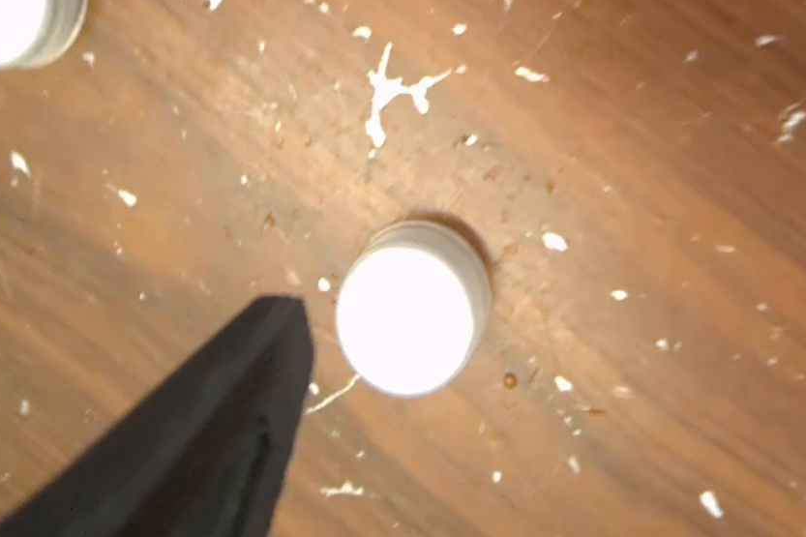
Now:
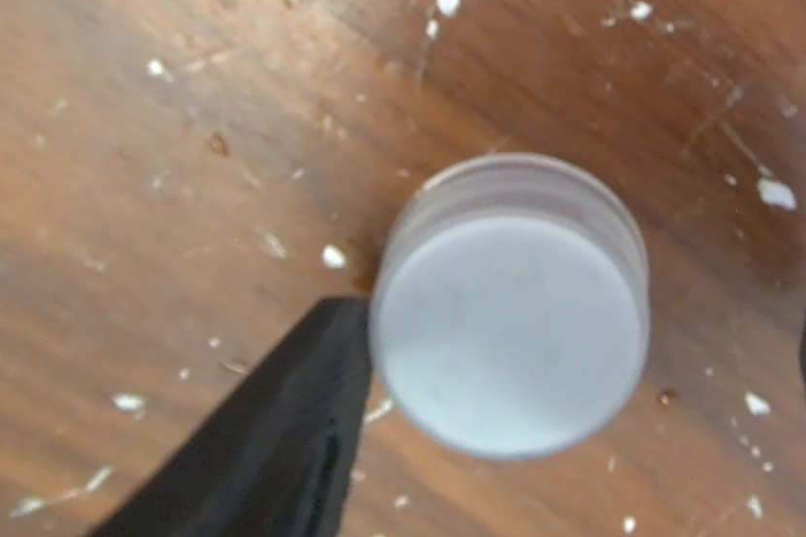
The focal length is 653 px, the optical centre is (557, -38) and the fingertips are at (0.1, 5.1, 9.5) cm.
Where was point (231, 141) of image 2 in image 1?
[276, 218]
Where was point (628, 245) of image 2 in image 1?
[468, 266]
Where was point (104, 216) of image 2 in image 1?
[213, 262]
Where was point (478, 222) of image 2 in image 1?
[383, 250]
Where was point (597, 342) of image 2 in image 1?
[449, 321]
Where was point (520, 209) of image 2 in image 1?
[406, 243]
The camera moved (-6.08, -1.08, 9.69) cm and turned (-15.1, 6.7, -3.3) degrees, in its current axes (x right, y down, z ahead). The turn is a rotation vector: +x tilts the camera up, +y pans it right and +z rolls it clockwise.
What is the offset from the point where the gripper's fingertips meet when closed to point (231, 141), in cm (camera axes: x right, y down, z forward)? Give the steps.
Same point in image 1: (276, 218)
Lens distortion: small, but non-square pixels can throw off triangulation
Depth ≈ 9.7 cm
Right of the camera ≈ -4.9 cm
Down from the camera ≈ 2.5 cm
Offset = (right, down, depth) − fingertips = (-4.9, 2.5, 9.7) − (0.1, 5.1, 9.5) = (-5.0, -2.6, 0.2) cm
If I closed now, would that point be between the fingertips? no
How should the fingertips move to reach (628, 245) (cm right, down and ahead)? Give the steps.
Same point in image 1: (468, 266)
Lens distortion: small
With the camera's turn undone = (468, 266) rotated by (15.1, -6.7, 3.3) degrees = (387, 73)
Shift in x = 387 − 628 = -241 px
Pixels from centre = 387 − 557 = -170 px
Depth = (focal length × move right − pixels from centre × move ahead) ÷ shift = (653 × (-6.08) − (-170) × 9.69) ÷ (-241) = (-3970.24 − (-1647.3)) ÷ (-241) = -2322.94 ÷ (-241) = 9.6 cm
Right of the camera ≈ 1.0 cm
Down from the camera ≈ 3.9 cm
Offset = (right, down, depth) − fingertips = (1.0, 3.9, 9.6) − (0.1, 5.1, 9.5) = (0.9, -1.2, 0.1) cm
If I closed now, would that point be between the fingertips? maybe
